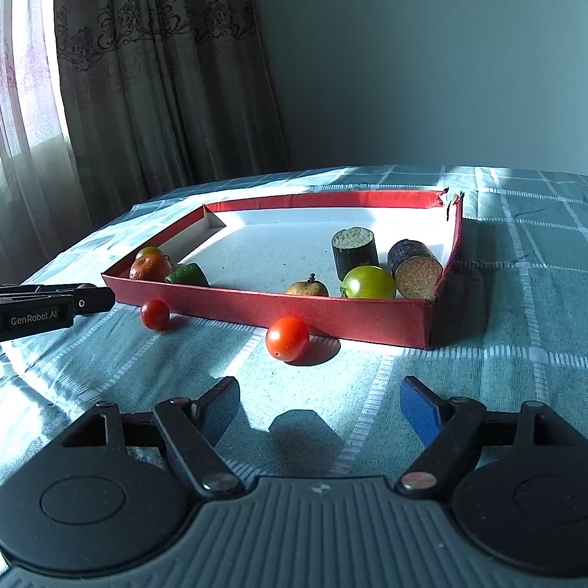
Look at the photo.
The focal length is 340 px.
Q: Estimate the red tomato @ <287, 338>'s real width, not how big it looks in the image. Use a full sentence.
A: To grasp the red tomato @ <287, 338>, the gripper must open about 2.6 centimetres.
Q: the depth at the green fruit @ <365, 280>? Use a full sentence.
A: The camera sees the green fruit @ <365, 280> at a depth of 20.8 centimetres.
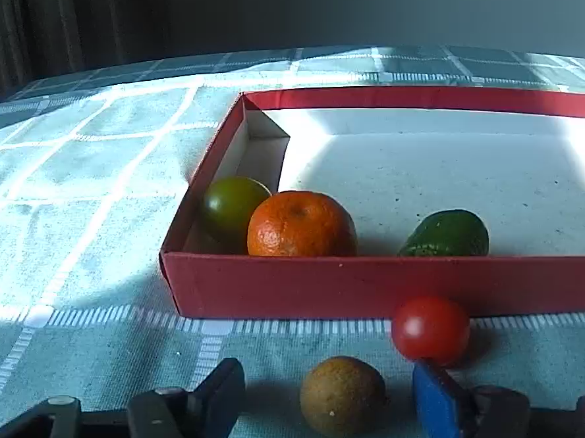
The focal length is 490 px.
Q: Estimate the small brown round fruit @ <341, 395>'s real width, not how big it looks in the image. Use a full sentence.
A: To grasp the small brown round fruit @ <341, 395>, the gripper must open about 2.5 centimetres.
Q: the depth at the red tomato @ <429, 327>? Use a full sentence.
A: The camera sees the red tomato @ <429, 327> at a depth of 16.4 centimetres.
